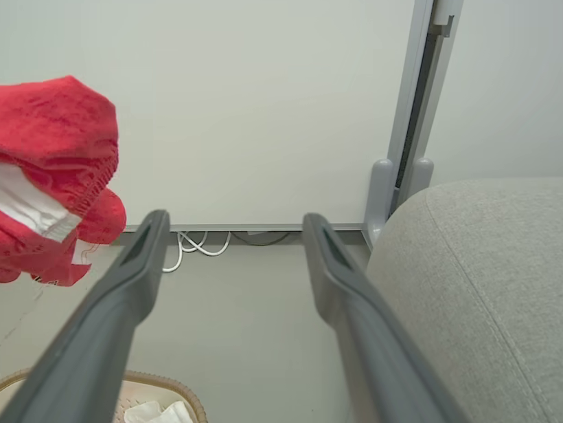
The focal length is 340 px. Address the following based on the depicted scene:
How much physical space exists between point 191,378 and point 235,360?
8.3 cm

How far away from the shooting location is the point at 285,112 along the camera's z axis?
0.651 meters

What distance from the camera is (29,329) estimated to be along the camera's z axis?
61.8 cm

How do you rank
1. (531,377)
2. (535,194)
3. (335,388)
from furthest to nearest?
(335,388), (535,194), (531,377)

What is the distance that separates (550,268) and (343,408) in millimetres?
379

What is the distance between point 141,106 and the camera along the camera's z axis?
0.627m

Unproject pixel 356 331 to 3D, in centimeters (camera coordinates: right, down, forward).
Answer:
(1.5, 2.4, 6.9)

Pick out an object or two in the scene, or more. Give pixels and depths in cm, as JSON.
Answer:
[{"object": "seat", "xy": [544, 302], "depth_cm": 26.4}]

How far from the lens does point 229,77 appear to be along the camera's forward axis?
0.608 metres

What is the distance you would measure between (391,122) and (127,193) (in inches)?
23.05

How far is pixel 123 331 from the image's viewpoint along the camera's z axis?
70 mm

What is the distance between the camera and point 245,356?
23.83 inches

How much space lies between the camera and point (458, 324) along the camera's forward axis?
0.289 meters

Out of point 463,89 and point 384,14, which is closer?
point 384,14

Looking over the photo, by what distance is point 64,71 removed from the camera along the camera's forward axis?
0.579 meters

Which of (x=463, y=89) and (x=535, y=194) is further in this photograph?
(x=463, y=89)

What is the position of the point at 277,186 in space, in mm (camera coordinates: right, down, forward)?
(-12, -57, 743)

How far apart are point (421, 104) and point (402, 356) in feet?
2.268
